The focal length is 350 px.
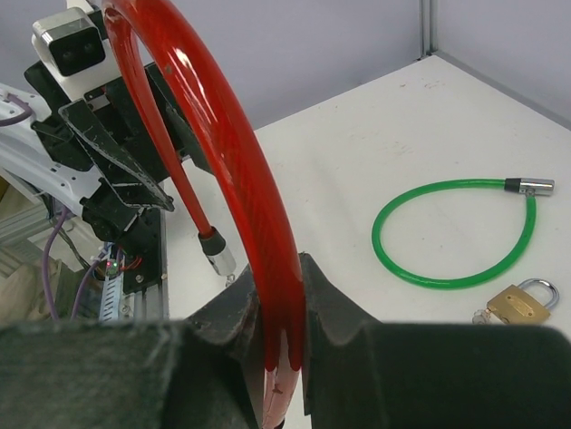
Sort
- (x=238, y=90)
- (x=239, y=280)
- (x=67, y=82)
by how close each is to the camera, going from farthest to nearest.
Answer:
1. (x=238, y=90)
2. (x=67, y=82)
3. (x=239, y=280)

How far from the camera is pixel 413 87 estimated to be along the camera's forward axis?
2.501 ft

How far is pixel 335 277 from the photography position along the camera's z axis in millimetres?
504

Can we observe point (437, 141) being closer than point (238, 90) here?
Yes

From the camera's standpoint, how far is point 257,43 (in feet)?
2.581

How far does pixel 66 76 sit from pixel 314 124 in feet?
1.785

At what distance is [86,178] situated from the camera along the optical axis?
552mm

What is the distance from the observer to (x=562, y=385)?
0.031 metres

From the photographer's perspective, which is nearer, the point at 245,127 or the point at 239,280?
the point at 245,127

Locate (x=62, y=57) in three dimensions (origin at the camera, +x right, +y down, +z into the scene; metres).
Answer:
(-0.180, -0.127, 0.285)

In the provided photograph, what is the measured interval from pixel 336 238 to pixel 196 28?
1.747 ft

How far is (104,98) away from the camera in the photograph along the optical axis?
1.010 feet

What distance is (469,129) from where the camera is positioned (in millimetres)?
625

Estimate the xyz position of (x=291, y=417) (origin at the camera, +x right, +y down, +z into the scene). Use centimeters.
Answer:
(0.7, 23.2, 39.8)

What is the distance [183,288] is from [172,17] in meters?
0.536

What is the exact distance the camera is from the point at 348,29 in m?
0.818

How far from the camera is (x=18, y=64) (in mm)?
700

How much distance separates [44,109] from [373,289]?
0.484 metres

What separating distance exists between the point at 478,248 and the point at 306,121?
0.462 metres

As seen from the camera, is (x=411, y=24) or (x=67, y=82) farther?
(x=411, y=24)

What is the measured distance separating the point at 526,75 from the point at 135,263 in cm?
78.5

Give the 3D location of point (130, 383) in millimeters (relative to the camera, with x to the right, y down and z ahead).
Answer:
(-14, 15, 31)

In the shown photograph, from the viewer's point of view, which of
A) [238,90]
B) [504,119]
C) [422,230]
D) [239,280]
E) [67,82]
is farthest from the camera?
[238,90]
